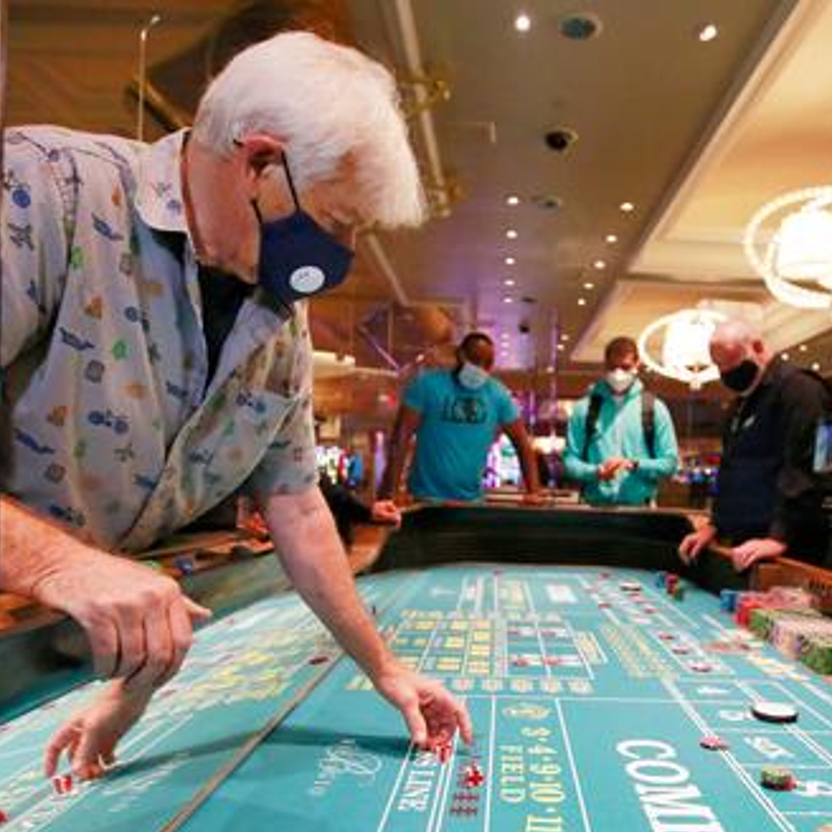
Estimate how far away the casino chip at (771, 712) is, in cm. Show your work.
Opposite edges: (749, 709), (798, 715)
Physical size ≈ 8.1 cm
Size in the image = √((798 - 749)² + (715 - 709)²) = 49 px
Focal length ≈ 820 px
Depth = focal length · physical size / size in the image = 820 · 8.1 / 49 = 135.6 cm
